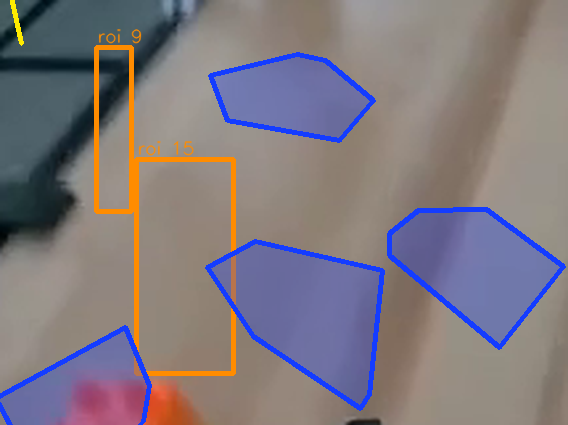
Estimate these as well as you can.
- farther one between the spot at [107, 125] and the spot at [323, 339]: spot at [107, 125]
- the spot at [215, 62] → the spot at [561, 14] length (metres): 0.163
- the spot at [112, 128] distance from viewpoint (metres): 0.411
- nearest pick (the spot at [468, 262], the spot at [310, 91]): spot at [468, 262]
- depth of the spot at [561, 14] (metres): 0.373
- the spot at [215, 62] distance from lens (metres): 0.428
